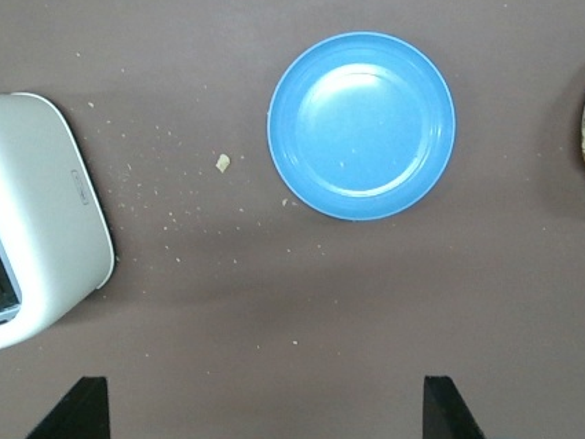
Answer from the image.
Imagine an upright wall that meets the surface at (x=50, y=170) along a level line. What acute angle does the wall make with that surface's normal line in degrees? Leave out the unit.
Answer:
90
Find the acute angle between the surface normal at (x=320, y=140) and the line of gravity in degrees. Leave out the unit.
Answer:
2
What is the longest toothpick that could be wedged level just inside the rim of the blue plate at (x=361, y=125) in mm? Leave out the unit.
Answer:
184
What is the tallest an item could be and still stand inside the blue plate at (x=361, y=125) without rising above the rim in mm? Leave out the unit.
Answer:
14
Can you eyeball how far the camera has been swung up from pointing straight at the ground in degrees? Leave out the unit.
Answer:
12
